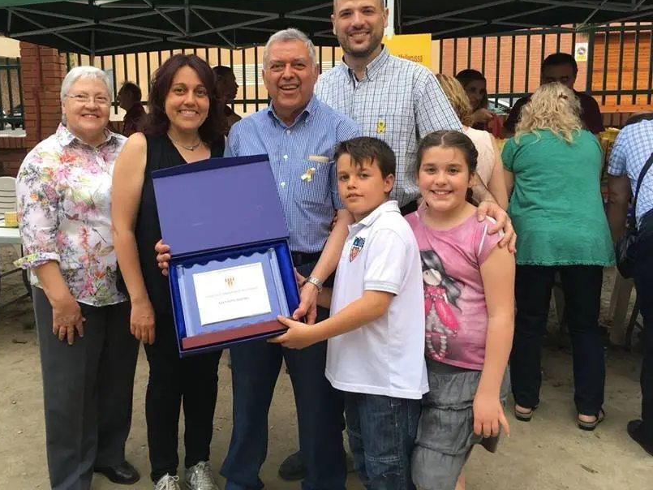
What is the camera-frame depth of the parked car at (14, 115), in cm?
924.2
